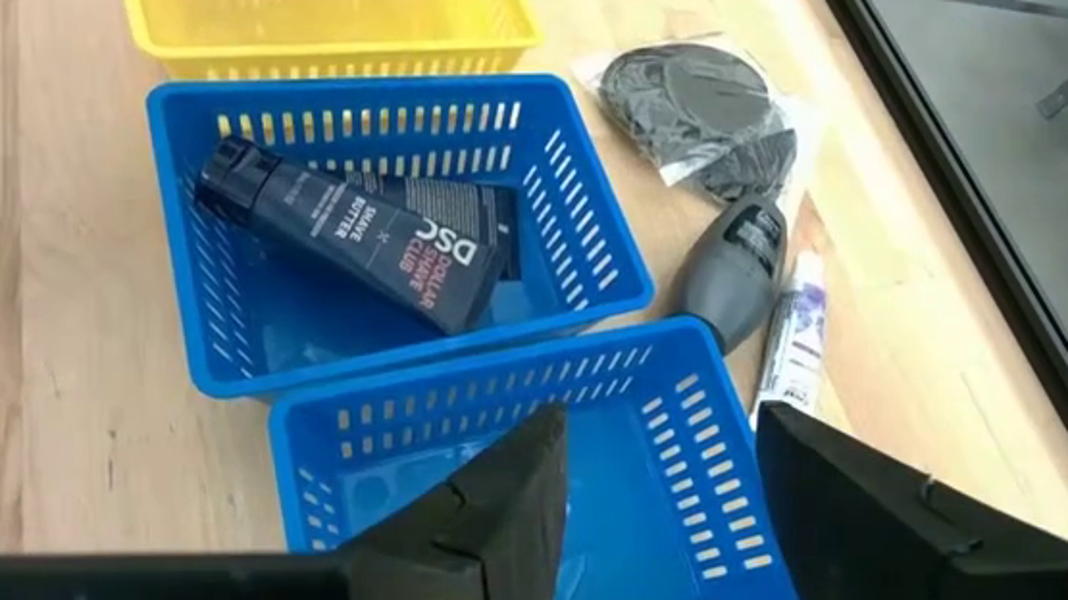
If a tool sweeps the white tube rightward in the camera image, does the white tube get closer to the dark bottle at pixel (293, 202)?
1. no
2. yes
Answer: 1. no
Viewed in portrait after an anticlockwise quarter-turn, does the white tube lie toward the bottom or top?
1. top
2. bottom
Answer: 1. top
